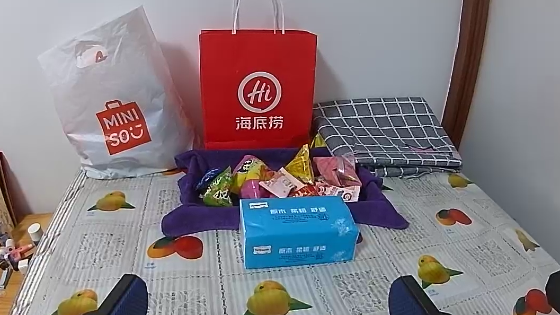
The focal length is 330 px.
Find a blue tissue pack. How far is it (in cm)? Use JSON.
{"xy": [293, 231], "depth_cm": 41.7}
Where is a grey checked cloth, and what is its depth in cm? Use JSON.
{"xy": [396, 138], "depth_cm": 72.2}
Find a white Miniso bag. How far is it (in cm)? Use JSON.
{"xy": [119, 108], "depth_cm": 54.6}
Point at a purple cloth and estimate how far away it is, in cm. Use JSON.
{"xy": [193, 217], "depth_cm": 48.3}
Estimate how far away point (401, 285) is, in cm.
10.4
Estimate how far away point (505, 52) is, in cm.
61.0
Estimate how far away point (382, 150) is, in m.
0.657
